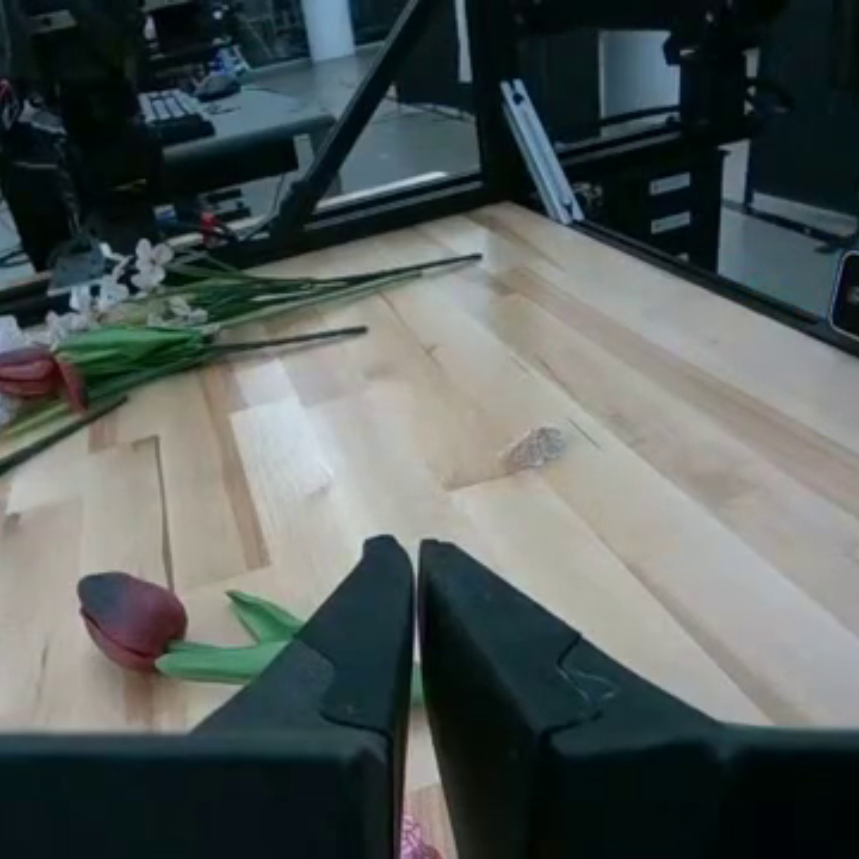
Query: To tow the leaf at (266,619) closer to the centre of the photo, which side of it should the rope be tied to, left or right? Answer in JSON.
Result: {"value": "right"}
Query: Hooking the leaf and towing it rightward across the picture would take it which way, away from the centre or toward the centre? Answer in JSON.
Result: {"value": "toward the centre"}
